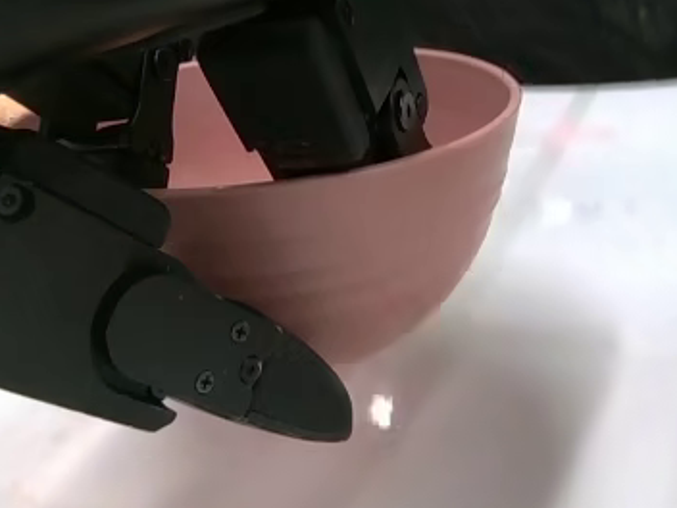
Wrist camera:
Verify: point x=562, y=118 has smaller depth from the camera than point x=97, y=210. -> Nope.
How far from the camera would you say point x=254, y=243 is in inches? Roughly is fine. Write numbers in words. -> Five inches.
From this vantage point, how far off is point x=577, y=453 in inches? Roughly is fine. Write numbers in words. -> Seven inches.
